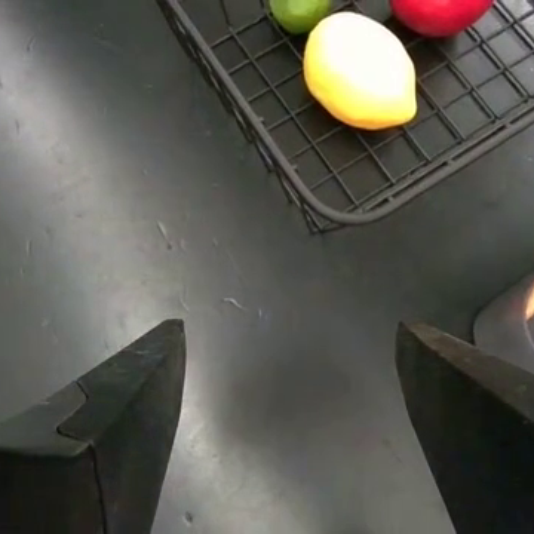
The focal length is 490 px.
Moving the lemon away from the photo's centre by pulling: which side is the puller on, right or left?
right
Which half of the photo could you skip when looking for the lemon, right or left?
left
